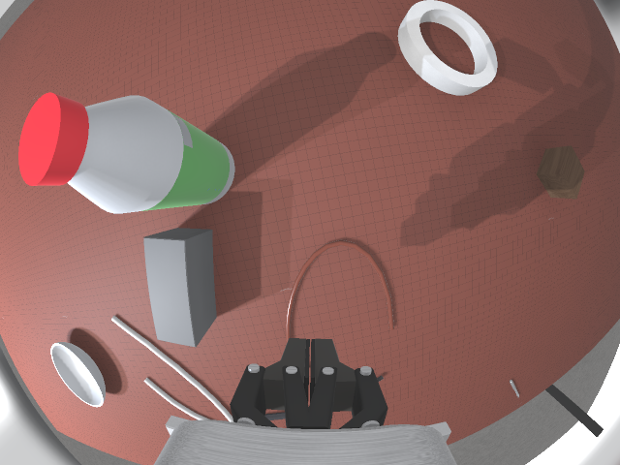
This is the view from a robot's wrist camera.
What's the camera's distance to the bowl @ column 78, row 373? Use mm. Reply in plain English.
The bowl @ column 78, row 373 has a depth from the camera of 218 mm.
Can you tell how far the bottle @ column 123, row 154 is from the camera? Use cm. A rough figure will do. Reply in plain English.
The bottle @ column 123, row 154 has a depth from the camera of 7 cm.
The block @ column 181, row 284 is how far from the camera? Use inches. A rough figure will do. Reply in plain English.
The block @ column 181, row 284 appears at a camera distance of 6 in.
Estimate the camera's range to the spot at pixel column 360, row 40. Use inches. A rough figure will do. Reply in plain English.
Measured from the camera, the spot at pixel column 360, row 40 is 7 in away.
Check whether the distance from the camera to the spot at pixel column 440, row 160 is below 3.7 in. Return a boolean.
False
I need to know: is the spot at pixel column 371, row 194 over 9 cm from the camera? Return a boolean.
True
